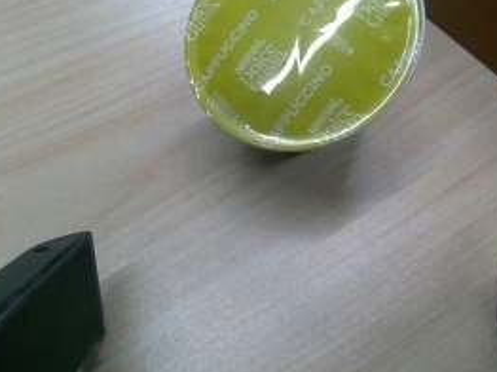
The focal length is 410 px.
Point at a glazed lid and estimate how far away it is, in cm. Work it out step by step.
Location: (300, 57)
Endpoints: (188, 72), (410, 72)
Apparent size = 410 - 188 = 222 px
Actual size ≈ 5.1 cm
Distance = focal length * actual size / apparent size = 410 * 5.1 / 222 = 9.4 cm
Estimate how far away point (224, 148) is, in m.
0.12
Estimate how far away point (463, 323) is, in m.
0.10
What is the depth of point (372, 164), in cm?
12.1
